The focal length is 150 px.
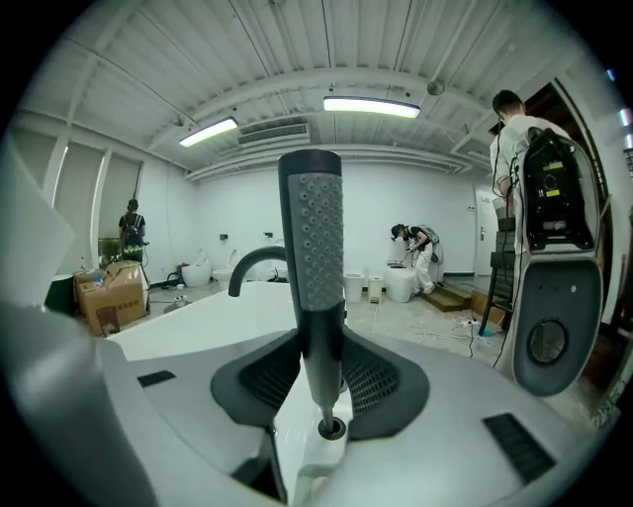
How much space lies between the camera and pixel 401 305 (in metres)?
2.65

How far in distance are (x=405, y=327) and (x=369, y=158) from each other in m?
3.75

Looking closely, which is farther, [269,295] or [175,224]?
[175,224]

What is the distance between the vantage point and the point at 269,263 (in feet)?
13.14

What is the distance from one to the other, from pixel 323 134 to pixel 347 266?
11.069 ft

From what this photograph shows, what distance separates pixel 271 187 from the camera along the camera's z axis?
12.738 feet

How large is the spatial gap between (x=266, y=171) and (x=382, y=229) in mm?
3537

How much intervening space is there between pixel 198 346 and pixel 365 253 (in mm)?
3559

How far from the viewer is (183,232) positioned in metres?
3.91

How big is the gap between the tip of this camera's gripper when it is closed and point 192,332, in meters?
1.06

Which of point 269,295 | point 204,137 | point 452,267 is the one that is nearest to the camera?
point 269,295

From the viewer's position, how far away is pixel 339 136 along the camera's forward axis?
3148mm

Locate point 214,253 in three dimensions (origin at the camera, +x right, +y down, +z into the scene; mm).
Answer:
(-3232, 34, 4328)

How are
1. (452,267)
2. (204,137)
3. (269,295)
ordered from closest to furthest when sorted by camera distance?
(269,295), (204,137), (452,267)

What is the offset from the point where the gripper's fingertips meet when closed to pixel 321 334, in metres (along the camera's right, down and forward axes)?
(0.014, 0.012, 0.005)

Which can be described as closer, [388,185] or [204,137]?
[204,137]

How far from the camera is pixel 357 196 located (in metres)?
3.54

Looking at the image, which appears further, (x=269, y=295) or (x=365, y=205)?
(x=365, y=205)

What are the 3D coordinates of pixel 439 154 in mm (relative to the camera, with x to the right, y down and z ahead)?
(3054, -2380, 2590)

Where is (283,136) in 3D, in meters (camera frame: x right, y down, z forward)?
(-0.678, -2.603, 2.800)

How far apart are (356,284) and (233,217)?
152.88 inches

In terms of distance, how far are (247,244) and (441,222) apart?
5.44 m

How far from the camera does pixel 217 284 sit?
3.80 m

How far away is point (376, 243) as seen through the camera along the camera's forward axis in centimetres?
354.1

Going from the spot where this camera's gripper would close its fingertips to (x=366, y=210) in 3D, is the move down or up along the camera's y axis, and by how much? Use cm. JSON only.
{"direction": "up", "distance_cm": 111.2}

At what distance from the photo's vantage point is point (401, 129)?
2552 mm

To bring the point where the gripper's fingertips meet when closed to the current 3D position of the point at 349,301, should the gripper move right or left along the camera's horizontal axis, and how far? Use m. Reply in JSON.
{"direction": "right", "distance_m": 0.748}
